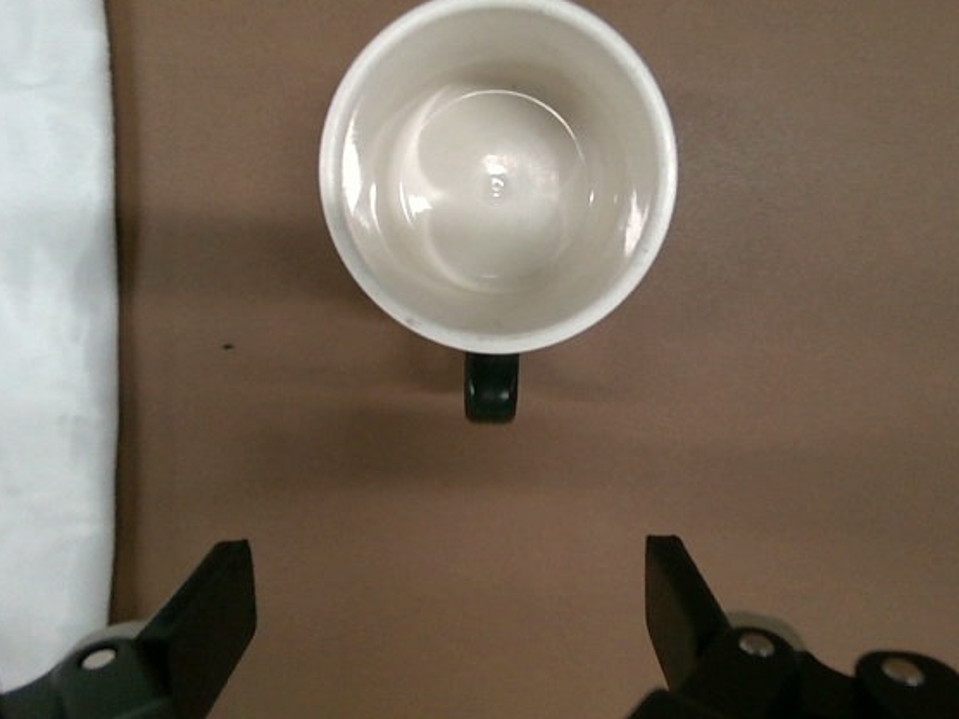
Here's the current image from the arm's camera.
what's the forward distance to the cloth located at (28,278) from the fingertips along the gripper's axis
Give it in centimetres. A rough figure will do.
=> Projected onto the approach axis, the distance from the fingertips to the cloth located at (28,278) comes to 11 centimetres.
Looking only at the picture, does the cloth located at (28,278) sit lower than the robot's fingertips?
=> No.
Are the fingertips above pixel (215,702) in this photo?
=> Yes.
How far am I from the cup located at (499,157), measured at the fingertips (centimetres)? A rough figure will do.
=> The distance from the fingertips to the cup located at (499,157) is 14 centimetres.
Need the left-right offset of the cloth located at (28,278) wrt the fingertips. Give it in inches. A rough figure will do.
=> The off-center distance of the cloth located at (28,278) from the gripper centerline is 7 inches to the left.
